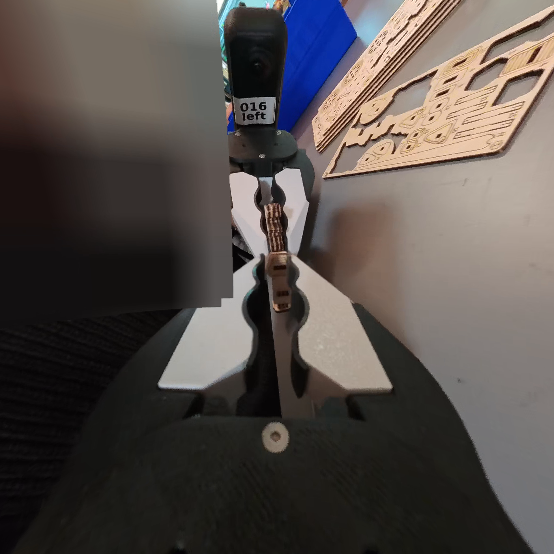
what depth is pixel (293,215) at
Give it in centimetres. 18.3 cm
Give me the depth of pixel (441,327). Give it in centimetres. 10.9 cm
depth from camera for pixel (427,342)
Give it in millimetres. 111 mm
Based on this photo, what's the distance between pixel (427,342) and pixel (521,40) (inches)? 7.4 in
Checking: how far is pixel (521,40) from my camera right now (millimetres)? 137 mm
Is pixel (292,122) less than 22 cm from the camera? No
